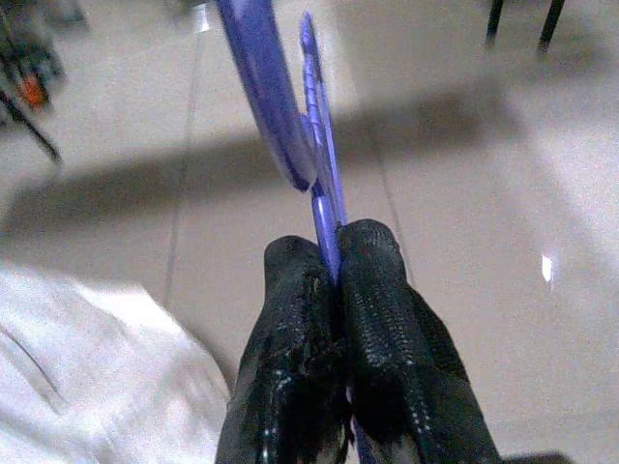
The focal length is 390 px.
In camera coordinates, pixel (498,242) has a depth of 33 inches.
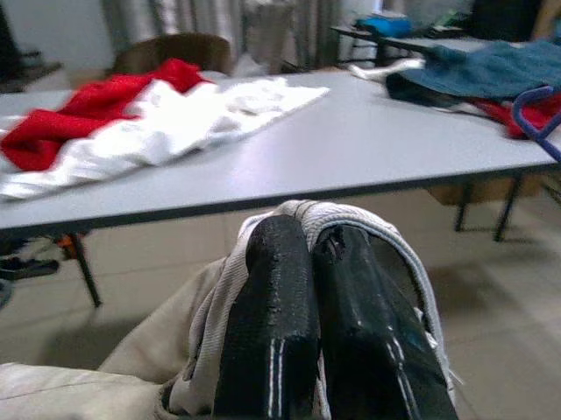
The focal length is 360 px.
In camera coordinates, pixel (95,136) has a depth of 18 inches.
